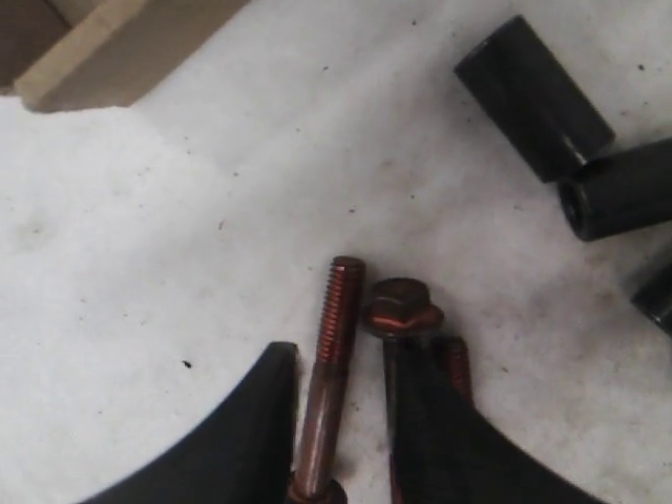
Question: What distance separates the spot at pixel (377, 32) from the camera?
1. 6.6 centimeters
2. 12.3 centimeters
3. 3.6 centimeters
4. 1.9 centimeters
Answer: 2

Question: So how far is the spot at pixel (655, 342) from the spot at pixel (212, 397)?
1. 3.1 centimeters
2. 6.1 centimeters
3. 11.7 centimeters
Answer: 3

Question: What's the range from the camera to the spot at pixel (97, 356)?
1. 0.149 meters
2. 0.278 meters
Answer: 1

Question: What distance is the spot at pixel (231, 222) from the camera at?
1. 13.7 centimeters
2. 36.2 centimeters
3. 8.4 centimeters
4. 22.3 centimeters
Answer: 1

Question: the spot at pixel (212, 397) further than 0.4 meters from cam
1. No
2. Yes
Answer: 1

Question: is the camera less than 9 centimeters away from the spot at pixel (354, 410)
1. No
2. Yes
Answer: 1

